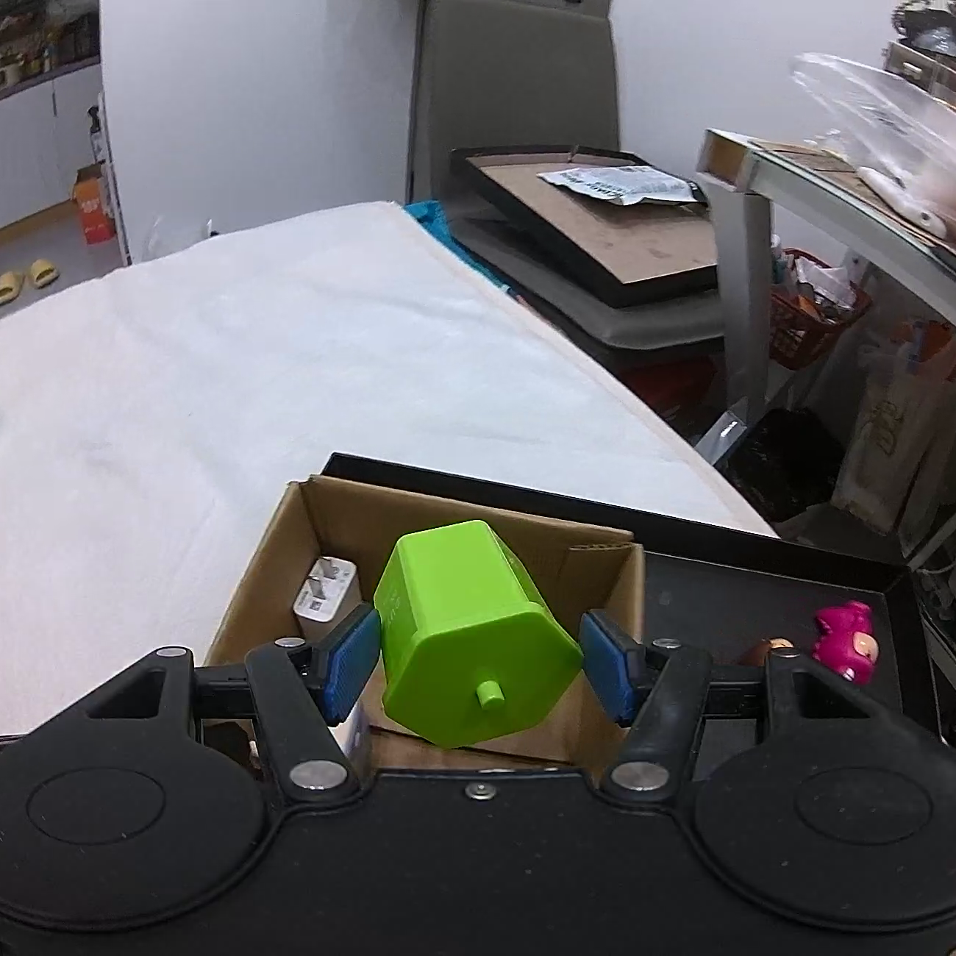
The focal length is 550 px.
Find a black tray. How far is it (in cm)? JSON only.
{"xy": [745, 582], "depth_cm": 31.3}
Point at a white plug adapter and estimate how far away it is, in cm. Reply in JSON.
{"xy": [326, 600], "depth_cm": 23.2}
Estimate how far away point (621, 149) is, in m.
0.850
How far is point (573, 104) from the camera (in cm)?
75.4
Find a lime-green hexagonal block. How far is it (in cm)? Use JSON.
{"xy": [473, 640], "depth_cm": 11.2}
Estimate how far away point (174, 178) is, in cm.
111.7
